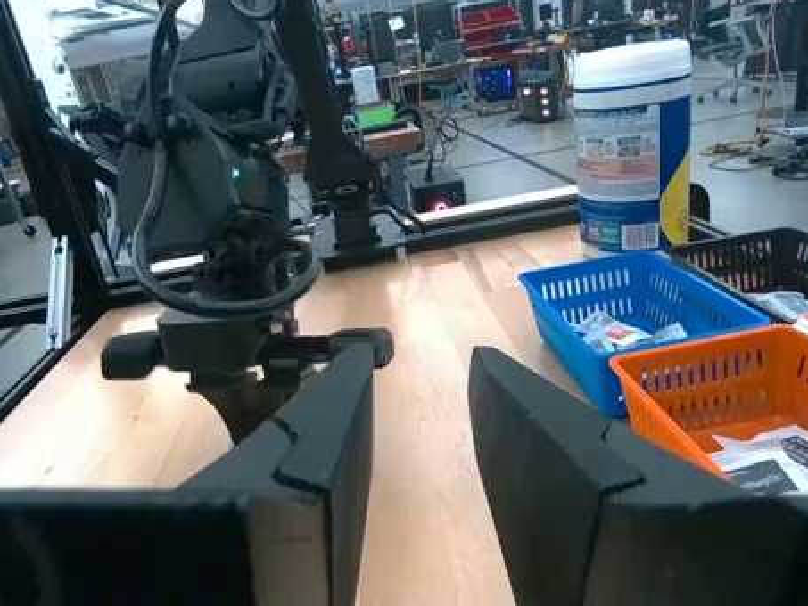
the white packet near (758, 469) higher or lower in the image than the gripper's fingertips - Lower.
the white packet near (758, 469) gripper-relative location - Right by 7.8 inches / down by 5.7 inches / forward by 6.2 inches.
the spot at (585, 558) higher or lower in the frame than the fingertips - Lower.
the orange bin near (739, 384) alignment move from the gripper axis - Right by 8.8 inches / down by 5.1 inches.
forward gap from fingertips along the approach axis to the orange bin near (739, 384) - 8.8 inches.
